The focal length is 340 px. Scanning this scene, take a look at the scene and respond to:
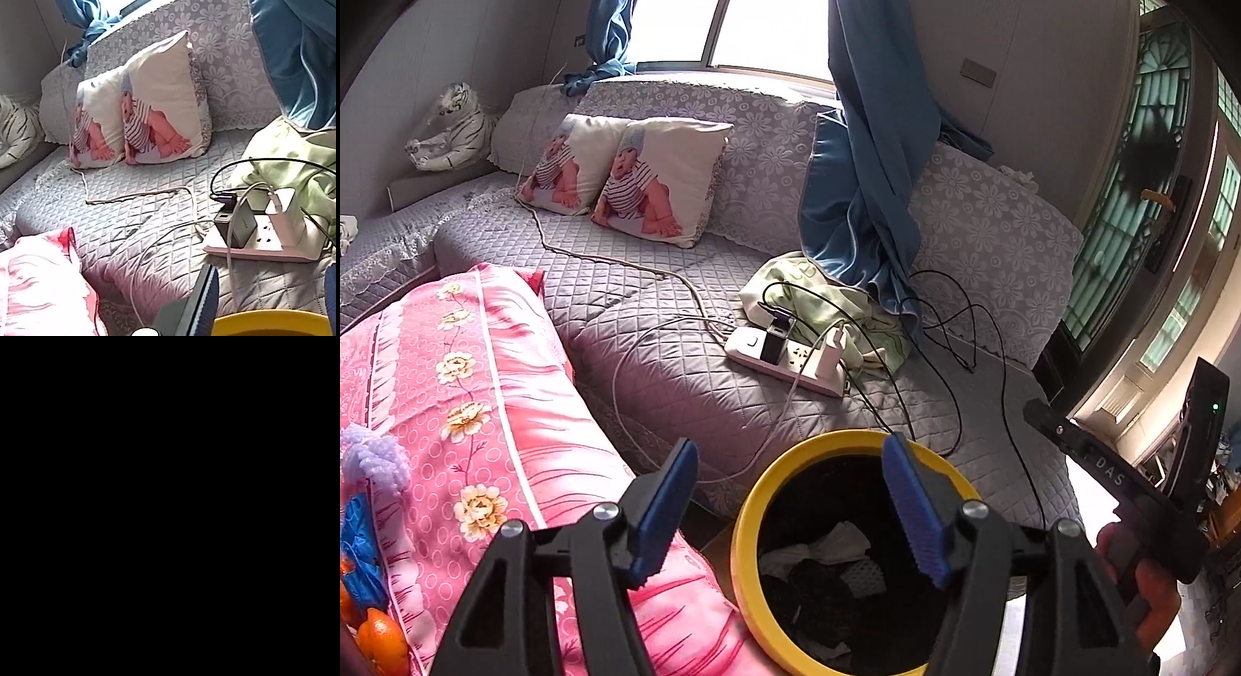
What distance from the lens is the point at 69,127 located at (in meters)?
1.969

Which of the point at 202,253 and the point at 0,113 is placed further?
the point at 0,113

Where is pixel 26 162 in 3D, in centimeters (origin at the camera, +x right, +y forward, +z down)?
(-97.2, 217.8, -4.5)

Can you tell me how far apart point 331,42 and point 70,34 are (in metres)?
2.018

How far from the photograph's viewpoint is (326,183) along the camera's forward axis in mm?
466

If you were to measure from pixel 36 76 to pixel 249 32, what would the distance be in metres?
2.097

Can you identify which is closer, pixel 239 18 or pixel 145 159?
pixel 239 18

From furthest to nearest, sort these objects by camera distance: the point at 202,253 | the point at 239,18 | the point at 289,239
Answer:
the point at 239,18, the point at 202,253, the point at 289,239

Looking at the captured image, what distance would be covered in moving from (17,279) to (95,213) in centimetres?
41.2

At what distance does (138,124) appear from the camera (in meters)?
1.098

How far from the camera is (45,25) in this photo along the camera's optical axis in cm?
249.6

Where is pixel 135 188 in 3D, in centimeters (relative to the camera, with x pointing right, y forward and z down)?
(-9.1, 96.1, 5.7)

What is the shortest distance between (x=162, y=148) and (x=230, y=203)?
570 mm

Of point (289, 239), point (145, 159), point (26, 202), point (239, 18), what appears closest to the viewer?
point (289, 239)

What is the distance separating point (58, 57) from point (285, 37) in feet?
7.572

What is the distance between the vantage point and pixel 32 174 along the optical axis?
1.948m

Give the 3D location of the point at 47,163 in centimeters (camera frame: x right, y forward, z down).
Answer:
(-73.8, 197.4, -3.5)

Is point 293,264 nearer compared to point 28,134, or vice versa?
point 293,264

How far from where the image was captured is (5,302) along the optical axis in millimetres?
483

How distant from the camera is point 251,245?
1.551 ft

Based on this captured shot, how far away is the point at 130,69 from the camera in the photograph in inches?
44.13

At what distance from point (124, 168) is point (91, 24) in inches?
38.53

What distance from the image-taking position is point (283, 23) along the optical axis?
0.682 meters
